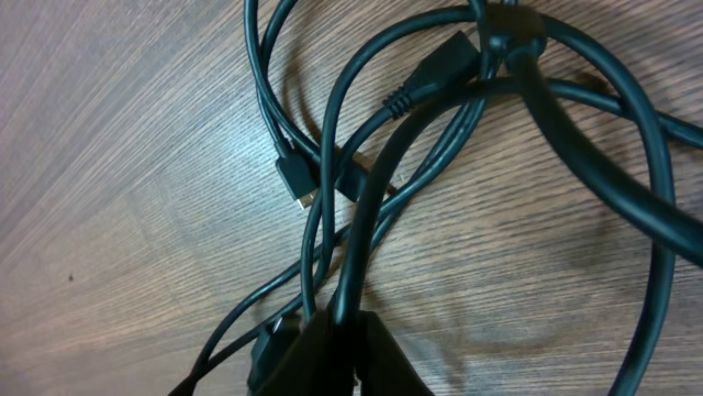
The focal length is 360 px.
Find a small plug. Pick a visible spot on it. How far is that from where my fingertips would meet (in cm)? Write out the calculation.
Where the fingertips would meet: pixel (347, 328), depth ≈ 9.5 cm
Small plug: pixel (291, 165), depth ≈ 16.8 cm
Forward = object depth - fingertip depth = 16.8 - 9.5 = 7.3 cm
Right of the fingertips ≈ -2.6 cm
Down from the fingertips ≈ -5.0 cm
Total distance = sqrt(forward^2 + right^2 + down^2) = sqrt(7.3^2 + (-2.6)^2 + (-5.0)^2) = 9.2 cm
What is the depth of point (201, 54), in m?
0.190
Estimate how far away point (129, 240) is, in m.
0.256
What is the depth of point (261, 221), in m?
0.197
